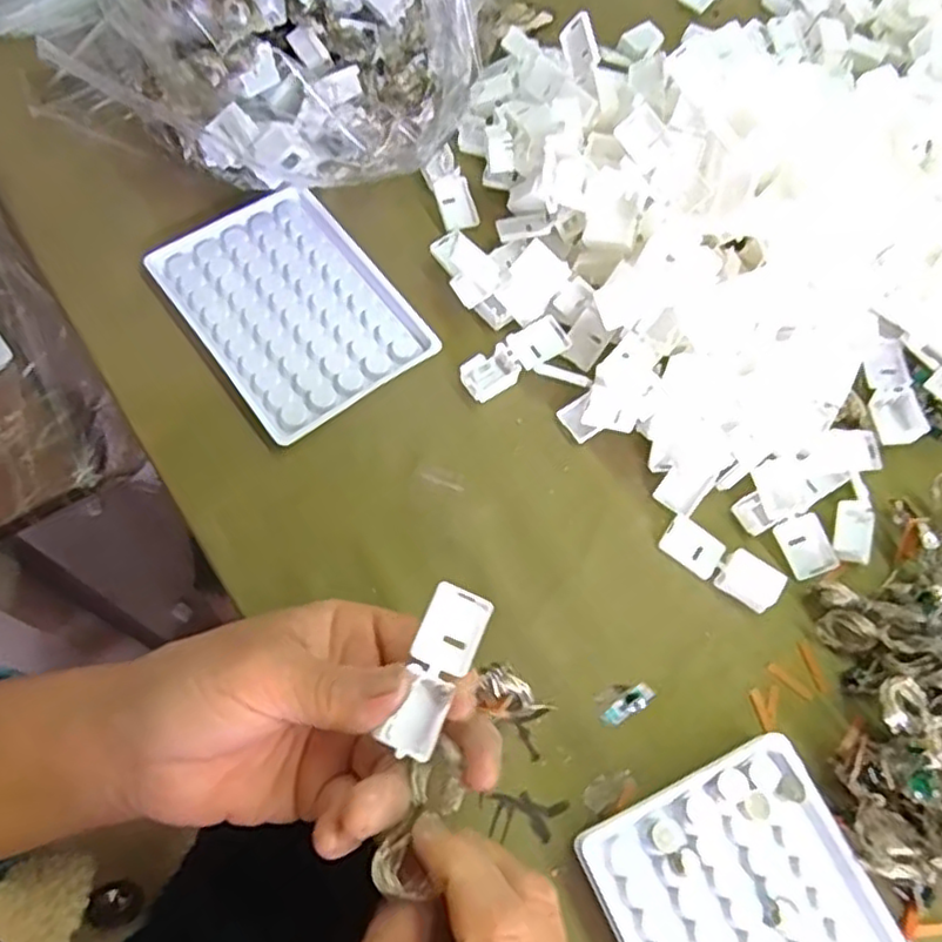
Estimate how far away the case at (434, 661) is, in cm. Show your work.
Edge pixels: (467, 592), (398, 759)
Actual size: about 6.0 cm
Size in the image = sqrt((467 - 398)^2 + (759 - 592)^2) = 181 px
Focal length: about 760 px
Distance from the camera = focal length * actual size / size in the image = 760 * 6.0 / 181 = 25.2 cm
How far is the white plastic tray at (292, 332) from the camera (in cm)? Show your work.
Edge pixels: (225, 215), (362, 399)
Actual size: about 11.4 cm
Size in the image = sqrt((362 - 225)^2 + (399 - 215)^2) = 229 px
Distance from the camera = focal length * actual size / size in the image = 760 * 11.4 / 229 = 37.8 cm
